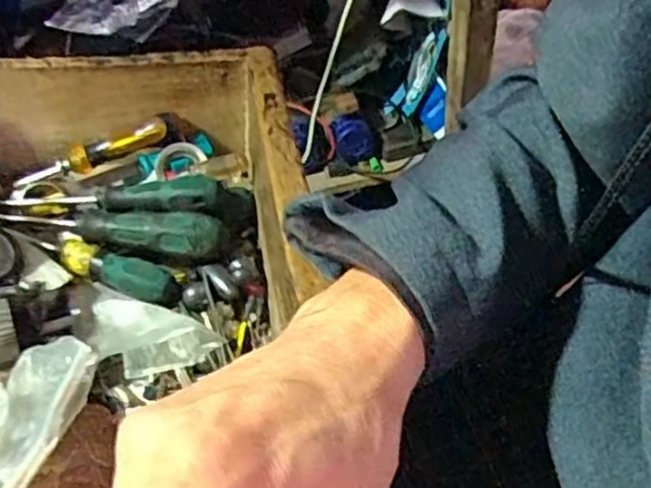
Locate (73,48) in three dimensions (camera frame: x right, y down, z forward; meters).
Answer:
(-0.295, -0.230, 0.835)

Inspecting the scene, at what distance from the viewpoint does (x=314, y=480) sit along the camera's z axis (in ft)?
0.690

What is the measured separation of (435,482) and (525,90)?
0.201m

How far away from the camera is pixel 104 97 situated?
476mm

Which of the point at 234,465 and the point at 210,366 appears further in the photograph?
the point at 210,366

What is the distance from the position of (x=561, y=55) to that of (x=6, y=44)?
740mm

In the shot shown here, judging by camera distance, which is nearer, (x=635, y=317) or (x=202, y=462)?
(x=202, y=462)

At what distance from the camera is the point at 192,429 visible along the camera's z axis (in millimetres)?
205

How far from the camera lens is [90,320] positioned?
44.5 cm

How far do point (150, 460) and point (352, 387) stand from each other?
0.225ft

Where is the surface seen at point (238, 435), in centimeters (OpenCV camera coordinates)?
(-2.5, 5.5, 20.3)

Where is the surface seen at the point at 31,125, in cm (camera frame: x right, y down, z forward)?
(-20.0, -8.0, 48.2)

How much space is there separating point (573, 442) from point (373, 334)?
0.102 m

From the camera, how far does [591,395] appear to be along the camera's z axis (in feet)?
0.975

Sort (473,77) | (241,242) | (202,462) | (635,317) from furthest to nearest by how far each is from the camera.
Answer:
(473,77), (241,242), (635,317), (202,462)

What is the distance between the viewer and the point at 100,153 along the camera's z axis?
476 mm

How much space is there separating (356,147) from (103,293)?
16.11 inches

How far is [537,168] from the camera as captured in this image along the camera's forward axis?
1.096 feet

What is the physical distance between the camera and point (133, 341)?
0.413m

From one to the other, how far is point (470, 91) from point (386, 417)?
0.537m

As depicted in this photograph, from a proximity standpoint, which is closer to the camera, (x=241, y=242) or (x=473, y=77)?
(x=241, y=242)

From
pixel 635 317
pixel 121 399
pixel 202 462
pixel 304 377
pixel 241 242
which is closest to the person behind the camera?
pixel 202 462

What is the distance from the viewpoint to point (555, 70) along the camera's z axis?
1.133 feet
